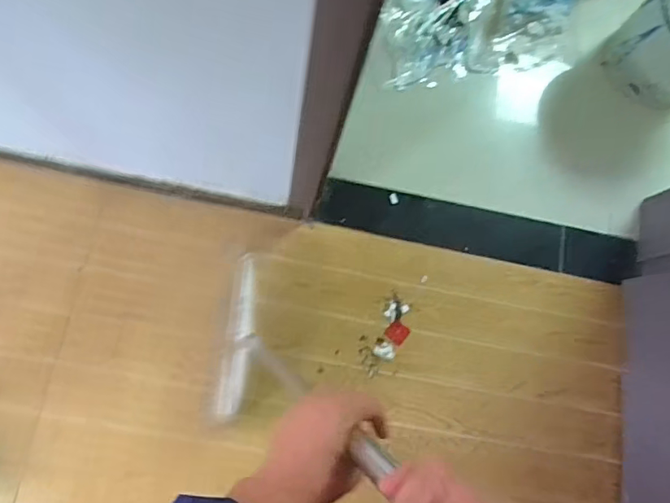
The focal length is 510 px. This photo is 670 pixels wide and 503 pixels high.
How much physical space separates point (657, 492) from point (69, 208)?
51.11 inches

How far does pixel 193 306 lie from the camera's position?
104.3cm

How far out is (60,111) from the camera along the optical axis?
95.0 centimetres

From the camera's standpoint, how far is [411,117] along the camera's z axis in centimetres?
126.4

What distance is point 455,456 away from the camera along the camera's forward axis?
108.4cm

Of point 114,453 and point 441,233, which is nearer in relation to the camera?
point 114,453

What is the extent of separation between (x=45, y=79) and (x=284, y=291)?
0.61 m

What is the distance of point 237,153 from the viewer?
1.03 m

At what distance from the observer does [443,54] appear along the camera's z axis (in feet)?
4.20

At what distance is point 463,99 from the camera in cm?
129.4

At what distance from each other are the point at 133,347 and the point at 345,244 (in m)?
0.50

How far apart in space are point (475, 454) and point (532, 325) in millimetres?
306

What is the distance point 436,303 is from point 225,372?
0.49 meters

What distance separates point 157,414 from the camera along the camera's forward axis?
3.339 feet

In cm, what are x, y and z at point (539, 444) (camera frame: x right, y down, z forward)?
(43.2, 40.8, 109.1)

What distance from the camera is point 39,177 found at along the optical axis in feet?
3.51

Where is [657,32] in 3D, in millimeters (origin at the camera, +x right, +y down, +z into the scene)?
(703, -478, 1131)

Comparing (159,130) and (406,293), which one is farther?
(406,293)

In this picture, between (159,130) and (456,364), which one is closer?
(159,130)

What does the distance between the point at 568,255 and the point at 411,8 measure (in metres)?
0.71

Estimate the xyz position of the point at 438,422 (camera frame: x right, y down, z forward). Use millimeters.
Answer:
(224, 370, 1114)
